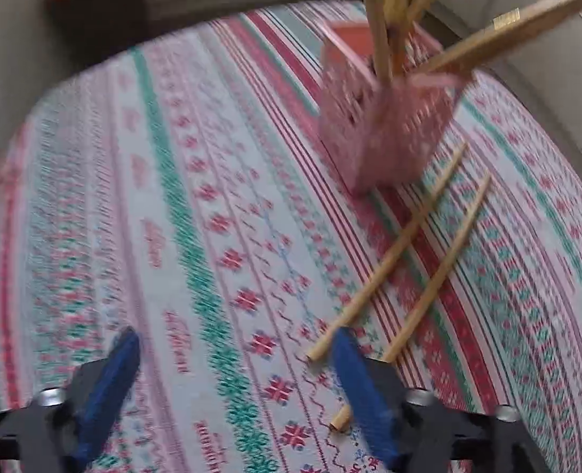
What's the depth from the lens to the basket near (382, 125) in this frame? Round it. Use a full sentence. The basket near (382, 125) appears at a camera distance of 17 cm.
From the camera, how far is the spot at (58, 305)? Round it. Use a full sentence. The z-distance from the camera to the spot at (58, 305) is 18 cm.
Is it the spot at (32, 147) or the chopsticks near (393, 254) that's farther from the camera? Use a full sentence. Between the chopsticks near (393, 254) and the spot at (32, 147), the one that lies farther from the camera is the spot at (32, 147).
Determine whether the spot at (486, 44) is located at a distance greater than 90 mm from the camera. Yes
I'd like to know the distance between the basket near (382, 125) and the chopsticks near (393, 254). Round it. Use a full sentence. The real-world distance between the basket near (382, 125) and the chopsticks near (393, 254) is approximately 8 cm.
